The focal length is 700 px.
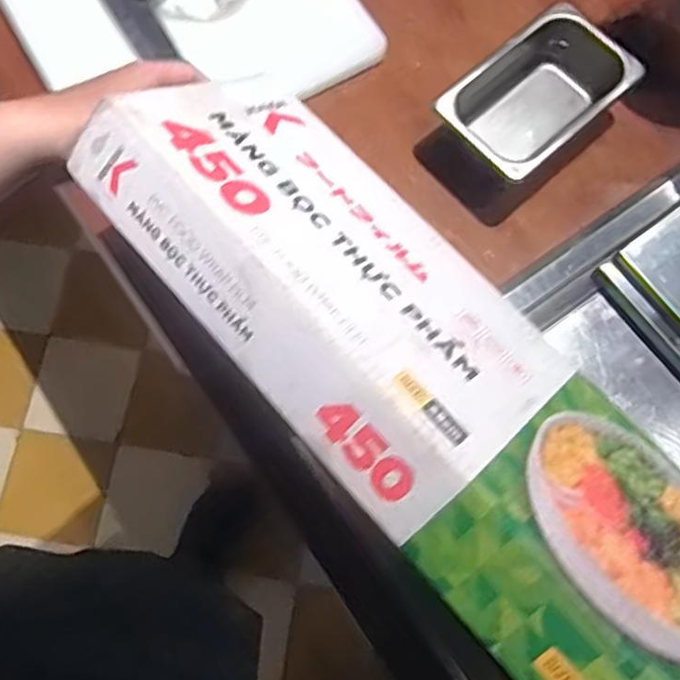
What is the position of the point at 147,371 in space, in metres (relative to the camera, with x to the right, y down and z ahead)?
(-0.401, 0.065, 1.453)

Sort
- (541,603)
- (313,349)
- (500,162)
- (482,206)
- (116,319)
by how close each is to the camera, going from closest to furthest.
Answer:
(541,603), (313,349), (500,162), (482,206), (116,319)

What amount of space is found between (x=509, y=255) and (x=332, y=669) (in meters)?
0.908

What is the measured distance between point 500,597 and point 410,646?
3.105 feet

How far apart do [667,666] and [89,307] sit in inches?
54.29

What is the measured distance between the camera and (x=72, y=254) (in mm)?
1541

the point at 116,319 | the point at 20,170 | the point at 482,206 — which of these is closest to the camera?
the point at 20,170

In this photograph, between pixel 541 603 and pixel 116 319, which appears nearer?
pixel 541 603

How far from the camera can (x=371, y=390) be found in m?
0.360

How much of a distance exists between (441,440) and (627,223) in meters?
0.389

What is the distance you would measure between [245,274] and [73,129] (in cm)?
14.3

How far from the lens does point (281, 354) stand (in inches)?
14.79

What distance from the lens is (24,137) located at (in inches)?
15.92

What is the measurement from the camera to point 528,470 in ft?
1.196

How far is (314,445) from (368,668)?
99.9 centimetres

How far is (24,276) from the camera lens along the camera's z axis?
5.100 ft

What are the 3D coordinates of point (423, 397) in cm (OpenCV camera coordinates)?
(4.3, 3.0, 36.5)

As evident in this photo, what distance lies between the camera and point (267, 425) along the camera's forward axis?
4.602 feet

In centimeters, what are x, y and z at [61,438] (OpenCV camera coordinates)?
(-57.0, 20.1, 143.0)

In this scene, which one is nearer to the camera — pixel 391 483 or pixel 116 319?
pixel 391 483

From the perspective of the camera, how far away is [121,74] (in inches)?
17.71

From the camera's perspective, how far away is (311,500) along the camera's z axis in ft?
4.348

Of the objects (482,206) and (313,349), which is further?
(482,206)
